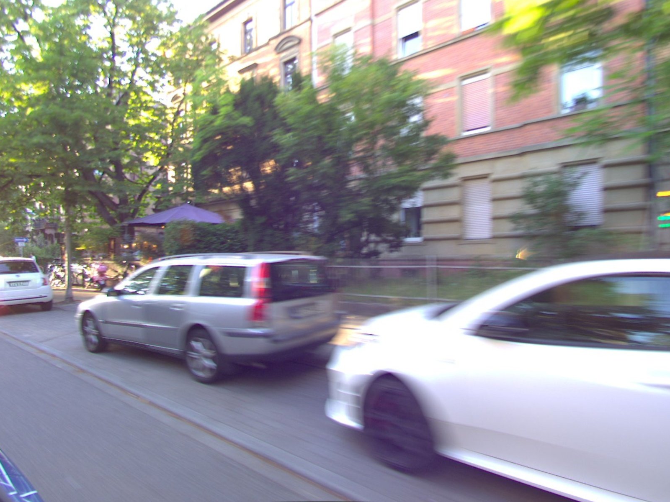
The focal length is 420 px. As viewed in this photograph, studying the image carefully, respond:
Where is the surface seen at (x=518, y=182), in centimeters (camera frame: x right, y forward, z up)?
(598, 1379, 218)

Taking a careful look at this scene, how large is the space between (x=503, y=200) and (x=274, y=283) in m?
11.6

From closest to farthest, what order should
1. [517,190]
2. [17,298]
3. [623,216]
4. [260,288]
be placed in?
1. [260,288]
2. [17,298]
3. [623,216]
4. [517,190]

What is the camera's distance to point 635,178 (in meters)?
11.6

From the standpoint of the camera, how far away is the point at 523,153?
1360 centimetres

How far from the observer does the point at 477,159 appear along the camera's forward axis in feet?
47.8

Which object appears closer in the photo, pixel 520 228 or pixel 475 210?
pixel 520 228

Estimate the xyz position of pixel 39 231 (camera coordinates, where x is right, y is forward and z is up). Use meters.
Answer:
(-32.17, 44.80, 2.04)

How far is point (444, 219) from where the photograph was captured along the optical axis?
15.3 meters

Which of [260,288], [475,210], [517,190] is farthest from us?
[475,210]

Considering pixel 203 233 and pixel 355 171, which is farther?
pixel 203 233

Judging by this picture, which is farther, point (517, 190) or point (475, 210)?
point (475, 210)

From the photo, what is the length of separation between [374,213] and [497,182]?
6289 mm

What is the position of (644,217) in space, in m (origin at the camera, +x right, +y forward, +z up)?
(8.43, 11.59, 0.90)

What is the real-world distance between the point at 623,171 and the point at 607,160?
1.64 ft

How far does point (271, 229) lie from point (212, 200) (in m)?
14.8

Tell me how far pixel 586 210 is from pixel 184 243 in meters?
12.8

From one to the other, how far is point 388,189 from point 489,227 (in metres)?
5.17

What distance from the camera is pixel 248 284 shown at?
14.7ft

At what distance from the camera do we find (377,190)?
34.1 feet

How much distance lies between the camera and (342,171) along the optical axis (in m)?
10.3

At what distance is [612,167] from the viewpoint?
12007mm

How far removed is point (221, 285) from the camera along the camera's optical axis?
506 cm
